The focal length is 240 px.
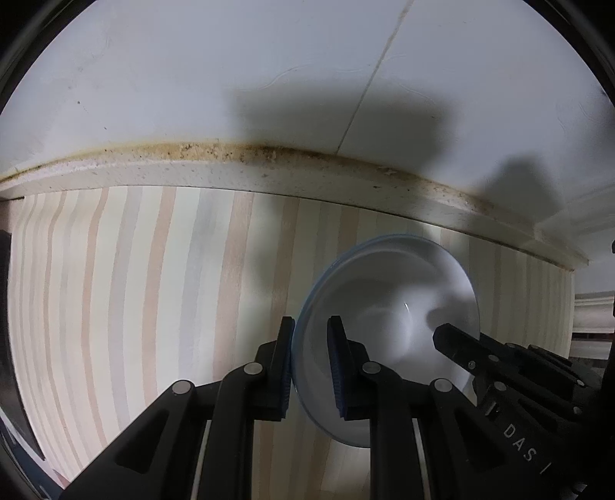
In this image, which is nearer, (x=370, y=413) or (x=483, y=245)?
(x=370, y=413)

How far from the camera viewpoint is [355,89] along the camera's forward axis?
0.133m

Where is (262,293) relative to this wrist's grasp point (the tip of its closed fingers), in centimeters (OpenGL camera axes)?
(-3.3, 1.2, -3.5)

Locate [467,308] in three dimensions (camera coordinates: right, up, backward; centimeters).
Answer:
(10.2, -3.1, -12.5)

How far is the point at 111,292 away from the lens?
0.479ft

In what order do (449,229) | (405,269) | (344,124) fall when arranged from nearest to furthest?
(405,269) < (344,124) < (449,229)

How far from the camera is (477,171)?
6.90 inches

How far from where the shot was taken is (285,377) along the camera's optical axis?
76 mm

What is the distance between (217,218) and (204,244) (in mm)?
22

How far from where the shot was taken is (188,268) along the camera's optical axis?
0.523ft

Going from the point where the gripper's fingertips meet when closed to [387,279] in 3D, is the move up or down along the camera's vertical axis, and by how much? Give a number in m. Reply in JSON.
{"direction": "up", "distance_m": 0.024}

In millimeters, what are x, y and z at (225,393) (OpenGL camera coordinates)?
(-26, -41, -61)

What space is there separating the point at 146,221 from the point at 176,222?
0.031 meters

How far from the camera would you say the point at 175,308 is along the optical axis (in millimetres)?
154

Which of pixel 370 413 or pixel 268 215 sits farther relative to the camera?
pixel 268 215

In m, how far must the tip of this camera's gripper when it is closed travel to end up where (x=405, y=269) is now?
0.065

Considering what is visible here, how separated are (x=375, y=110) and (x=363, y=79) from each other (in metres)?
0.029

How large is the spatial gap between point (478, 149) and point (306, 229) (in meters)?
0.176

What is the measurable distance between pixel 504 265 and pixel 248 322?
283 millimetres

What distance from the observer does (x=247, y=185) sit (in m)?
0.174

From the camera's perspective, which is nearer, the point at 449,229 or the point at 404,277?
the point at 404,277

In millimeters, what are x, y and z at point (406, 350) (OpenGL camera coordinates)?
(66, -60, -141)

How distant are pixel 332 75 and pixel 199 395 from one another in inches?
7.56

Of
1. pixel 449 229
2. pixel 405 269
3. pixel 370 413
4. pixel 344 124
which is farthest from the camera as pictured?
pixel 449 229

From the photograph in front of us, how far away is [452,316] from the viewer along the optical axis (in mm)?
132

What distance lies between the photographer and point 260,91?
0.139 m

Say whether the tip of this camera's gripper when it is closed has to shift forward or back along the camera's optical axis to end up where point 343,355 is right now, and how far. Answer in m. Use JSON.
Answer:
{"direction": "back", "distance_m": 0.048}
